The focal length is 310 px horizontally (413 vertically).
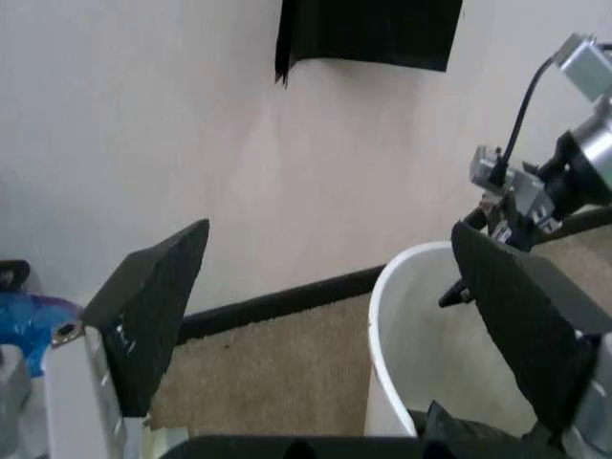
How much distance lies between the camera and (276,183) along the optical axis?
54.6 centimetres

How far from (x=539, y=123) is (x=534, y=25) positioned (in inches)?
7.95

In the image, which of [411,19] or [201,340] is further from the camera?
[201,340]

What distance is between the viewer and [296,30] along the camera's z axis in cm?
43.4

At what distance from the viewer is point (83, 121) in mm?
409

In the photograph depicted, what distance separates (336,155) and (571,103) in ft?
1.901

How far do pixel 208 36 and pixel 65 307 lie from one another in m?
0.355

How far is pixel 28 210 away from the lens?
1.441 ft

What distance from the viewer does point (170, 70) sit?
414 millimetres

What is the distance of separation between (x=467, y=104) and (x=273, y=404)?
1.857ft

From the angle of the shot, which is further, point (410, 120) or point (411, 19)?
point (410, 120)

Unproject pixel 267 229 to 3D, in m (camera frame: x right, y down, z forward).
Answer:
(-0.069, -0.004, 0.584)

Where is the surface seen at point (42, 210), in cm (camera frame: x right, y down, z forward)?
(-38.0, -2.3, 44.5)

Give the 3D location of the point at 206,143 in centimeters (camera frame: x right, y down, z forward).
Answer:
(-15.1, -10.1, 47.5)

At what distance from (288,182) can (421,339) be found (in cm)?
29.5

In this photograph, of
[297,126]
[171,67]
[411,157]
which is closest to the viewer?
[171,67]

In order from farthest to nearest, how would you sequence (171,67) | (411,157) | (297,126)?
(411,157) → (297,126) → (171,67)

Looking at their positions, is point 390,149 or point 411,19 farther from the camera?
point 390,149

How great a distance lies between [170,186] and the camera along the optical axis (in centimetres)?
48.8

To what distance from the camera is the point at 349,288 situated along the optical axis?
71.6 centimetres

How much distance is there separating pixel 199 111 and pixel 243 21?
0.371 feet

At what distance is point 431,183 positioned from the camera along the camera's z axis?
0.672 metres

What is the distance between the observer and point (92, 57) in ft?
1.248
